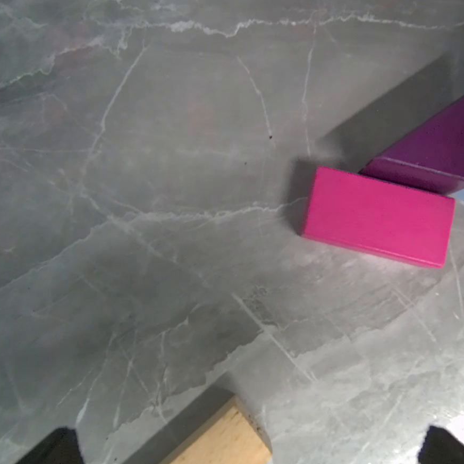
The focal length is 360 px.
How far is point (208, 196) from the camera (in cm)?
16.8
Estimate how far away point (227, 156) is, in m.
0.170
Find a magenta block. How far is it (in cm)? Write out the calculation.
Pixel: (380, 218)
Edges: (309, 201), (449, 235)
Size in the image = sqrt((449 - 309)^2 + (235 - 201)^2) = 144 px
Real size: about 6.1 cm
Depth = focal length * real size / size in the image = 360 * 6.1 / 144 = 15.2 cm
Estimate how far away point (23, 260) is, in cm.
16.6
